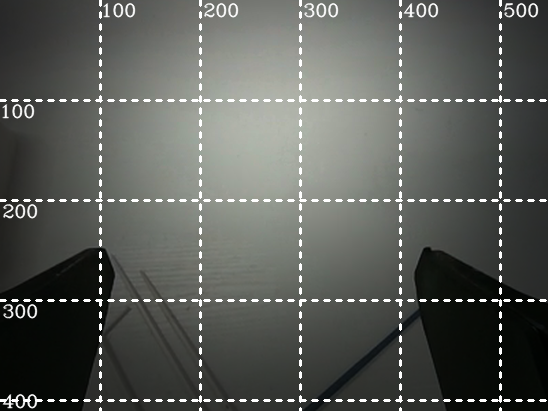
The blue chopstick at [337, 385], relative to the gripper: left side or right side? right
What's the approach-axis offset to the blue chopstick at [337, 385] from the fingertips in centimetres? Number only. 6.9
